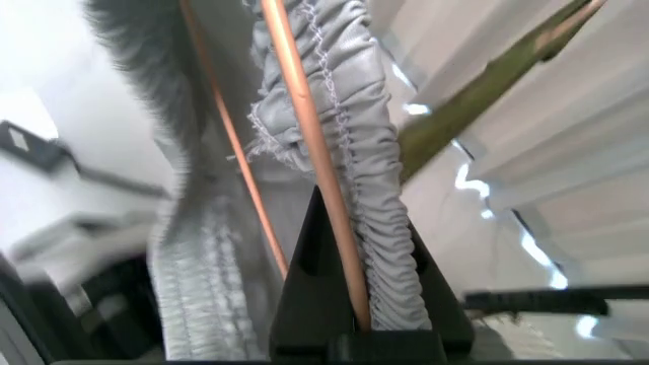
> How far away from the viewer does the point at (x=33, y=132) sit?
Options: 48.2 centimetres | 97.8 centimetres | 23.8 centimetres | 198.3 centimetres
97.8 centimetres
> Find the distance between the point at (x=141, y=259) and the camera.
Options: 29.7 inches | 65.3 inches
29.7 inches
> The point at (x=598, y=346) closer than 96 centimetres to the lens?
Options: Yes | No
No
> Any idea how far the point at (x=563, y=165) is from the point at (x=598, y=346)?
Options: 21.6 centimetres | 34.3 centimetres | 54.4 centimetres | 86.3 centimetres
86.3 centimetres
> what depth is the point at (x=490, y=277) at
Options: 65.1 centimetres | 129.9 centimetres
129.9 centimetres
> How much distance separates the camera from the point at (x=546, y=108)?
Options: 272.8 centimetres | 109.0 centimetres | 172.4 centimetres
109.0 centimetres
